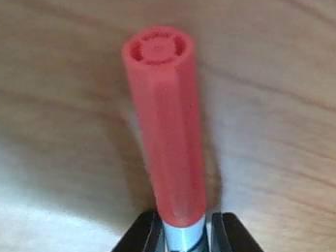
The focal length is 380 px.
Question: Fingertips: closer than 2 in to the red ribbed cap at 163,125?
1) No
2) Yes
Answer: 2

